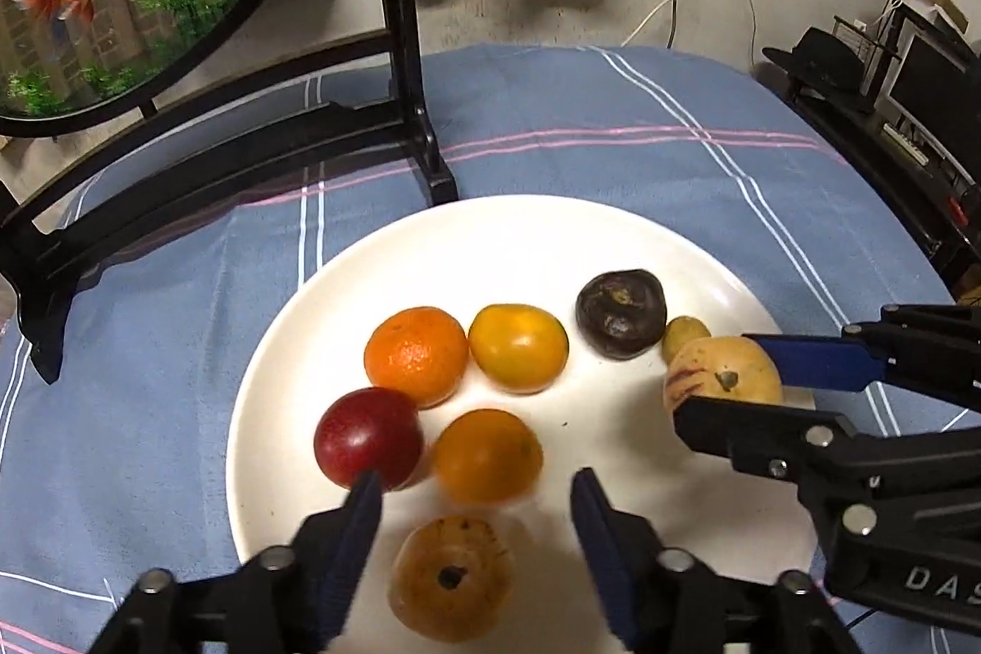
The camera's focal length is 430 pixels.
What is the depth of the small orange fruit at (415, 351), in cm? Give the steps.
True size ≈ 4.0 cm
Edge pixels: (374, 331), (462, 374)
Size in the image = √((462 - 374)² + (374 - 331)²) = 98 px
Depth = focal length · true size / size in the image = 430 · 4.0 / 98 = 17.6 cm
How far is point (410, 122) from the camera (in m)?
0.253
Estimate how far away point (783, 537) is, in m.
0.132
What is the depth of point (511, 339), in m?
0.169
